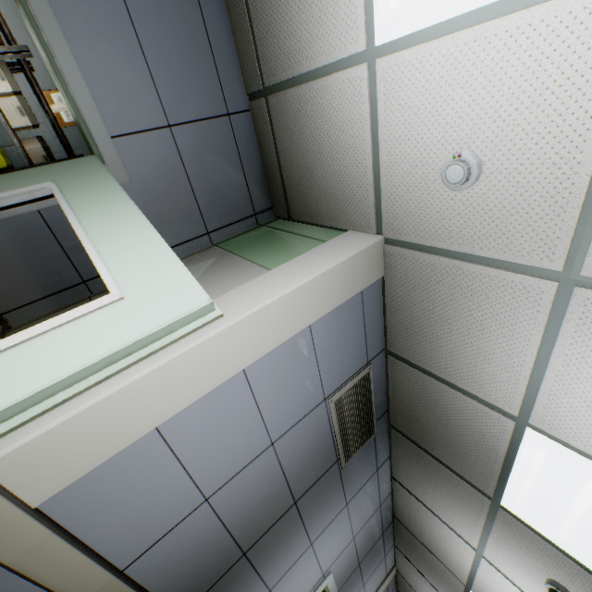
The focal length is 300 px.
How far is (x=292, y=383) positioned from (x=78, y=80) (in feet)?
7.37

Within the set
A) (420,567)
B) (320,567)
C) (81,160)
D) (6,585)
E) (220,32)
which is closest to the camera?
(6,585)

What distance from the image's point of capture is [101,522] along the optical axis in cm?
137

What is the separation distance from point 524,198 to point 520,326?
66 cm

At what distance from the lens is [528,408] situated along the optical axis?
1729 millimetres

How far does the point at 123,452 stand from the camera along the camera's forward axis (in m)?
1.34

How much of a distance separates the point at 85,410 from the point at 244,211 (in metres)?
2.00

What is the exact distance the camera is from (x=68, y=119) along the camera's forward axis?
399 centimetres

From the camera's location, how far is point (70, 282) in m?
2.05

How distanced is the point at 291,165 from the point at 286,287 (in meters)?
1.23

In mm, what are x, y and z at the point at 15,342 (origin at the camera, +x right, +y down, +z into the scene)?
(-961, 160, 1014)

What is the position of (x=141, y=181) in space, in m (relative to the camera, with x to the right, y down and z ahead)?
(-1.11, -0.82, 2.13)

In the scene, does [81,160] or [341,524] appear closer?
[81,160]

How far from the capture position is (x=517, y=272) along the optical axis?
56.7 inches

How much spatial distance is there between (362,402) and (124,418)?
188cm

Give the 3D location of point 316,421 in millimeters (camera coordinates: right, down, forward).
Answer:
(156, 942, 2225)

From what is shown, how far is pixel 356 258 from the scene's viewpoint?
1.88 meters

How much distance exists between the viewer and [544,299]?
54.8 inches

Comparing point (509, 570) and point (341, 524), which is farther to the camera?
point (341, 524)

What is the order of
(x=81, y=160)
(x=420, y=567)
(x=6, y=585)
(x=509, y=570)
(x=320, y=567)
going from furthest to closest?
(x=420, y=567) > (x=320, y=567) > (x=509, y=570) > (x=81, y=160) > (x=6, y=585)

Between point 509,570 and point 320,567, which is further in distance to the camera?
point 320,567

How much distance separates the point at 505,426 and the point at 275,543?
1.97m

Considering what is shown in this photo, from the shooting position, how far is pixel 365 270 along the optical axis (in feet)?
6.48
